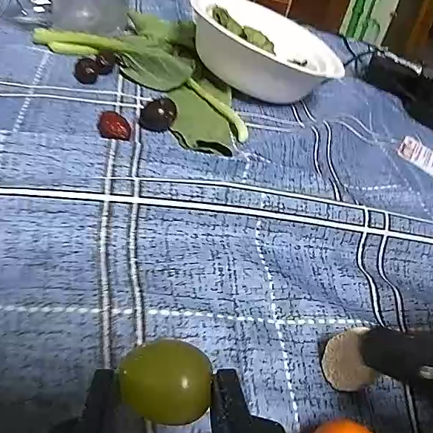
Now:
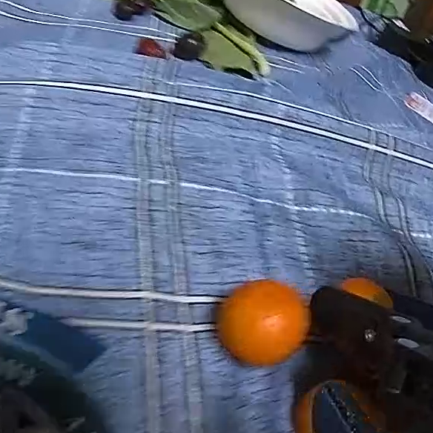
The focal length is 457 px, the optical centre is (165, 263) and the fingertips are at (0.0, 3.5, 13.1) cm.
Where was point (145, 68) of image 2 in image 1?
[108, 154]
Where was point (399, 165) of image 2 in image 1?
[395, 246]
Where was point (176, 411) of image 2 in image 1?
out of view
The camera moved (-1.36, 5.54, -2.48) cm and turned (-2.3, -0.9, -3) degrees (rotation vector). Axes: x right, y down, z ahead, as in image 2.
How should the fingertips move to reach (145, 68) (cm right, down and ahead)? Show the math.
Same point in image 1: (108, 154)
Lens distortion: too large to triangulate
Depth ≈ 30.0 cm
Right of the camera ≈ -1.4 cm
Down from the camera ≈ -13.7 cm
Offset = (right, down, depth) - fingertips = (-1.4, -13.7, 30.0) - (0.0, 3.5, 13.1) = (-1.4, -17.2, 16.9) cm
Between the fingers? no
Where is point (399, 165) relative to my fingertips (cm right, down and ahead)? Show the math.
Same point in image 1: (395, 246)
Lens distortion: too large to triangulate
Depth ≈ 28.9 cm
Right of the camera ≈ 16.6 cm
Down from the camera ≈ -7.0 cm
Offset = (right, down, depth) - fingertips = (16.6, -7.0, 28.9) - (0.0, 3.5, 13.1) = (16.6, -10.5, 15.8) cm
Between the fingers? no
